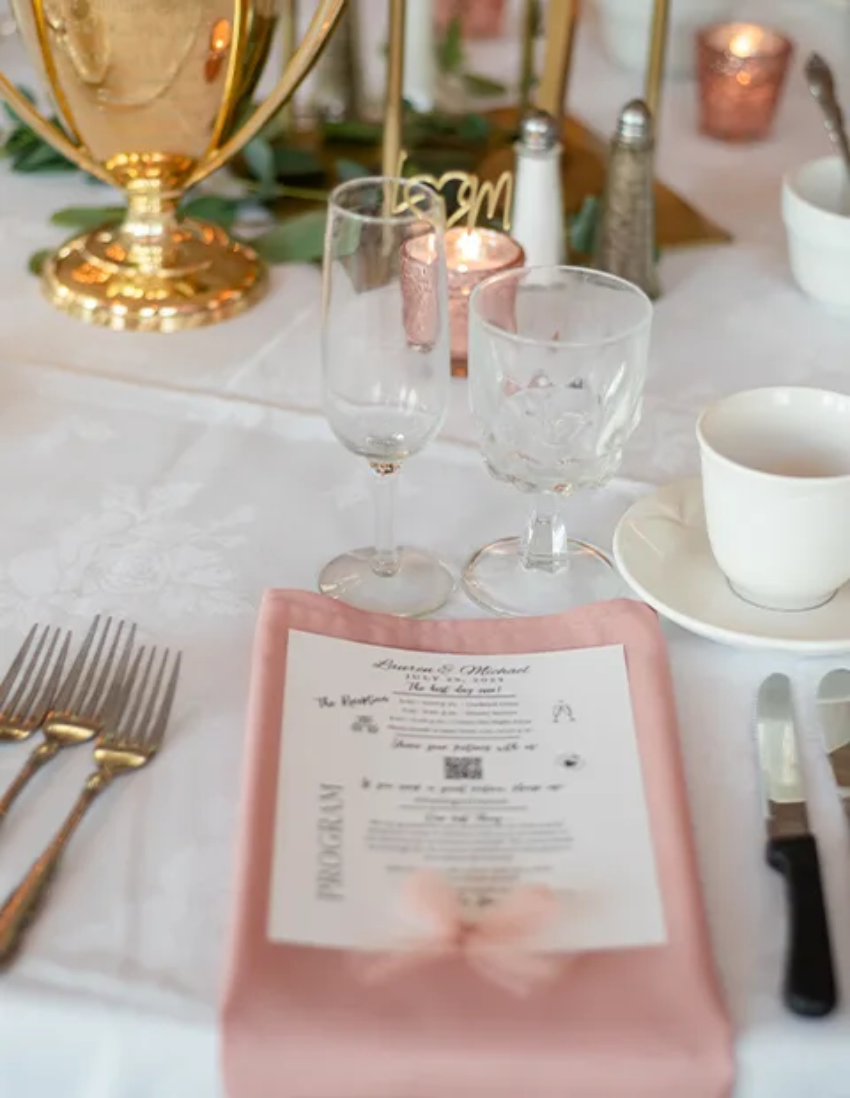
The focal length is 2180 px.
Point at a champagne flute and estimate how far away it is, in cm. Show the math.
Location: (386, 372)
Edges: (383, 177), (386, 610)
Span in the image = √((386 − 383)² + (610 − 177)²) = 433 px
Real span ≈ 17.4 cm
Depth = focal length × real span / span in the image = 2180 × 17.4 / 433 = 87.6 cm
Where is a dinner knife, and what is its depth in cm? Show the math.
Location: (795, 856)
Edges: (771, 675), (817, 1015)
Span in the image = √((817 − 771)² + (1015 − 675)²) = 343 px
Real span ≈ 11.9 cm
Depth = focal length × real span / span in the image = 2180 × 11.9 / 343 = 75.6 cm
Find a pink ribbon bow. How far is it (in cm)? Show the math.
Location: (475, 937)
Edges: (362, 955), (544, 928)
Span in the image = √((544 − 362)² + (955 − 928)²) = 184 px
Real span ≈ 6.0 cm
Depth = focal length × real span / span in the image = 2180 × 6.0 / 184 = 71.1 cm
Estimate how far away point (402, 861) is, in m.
0.744
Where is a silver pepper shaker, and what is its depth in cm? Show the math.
Location: (629, 202)
Edges: (629, 280), (633, 100)
Span in the image = √((633 − 629)² + (280 − 100)²) = 180 px
Real span ≈ 9.5 cm
Depth = focal length × real span / span in the image = 2180 × 9.5 / 180 = 115.1 cm
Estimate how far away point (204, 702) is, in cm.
83.9
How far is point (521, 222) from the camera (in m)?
1.151
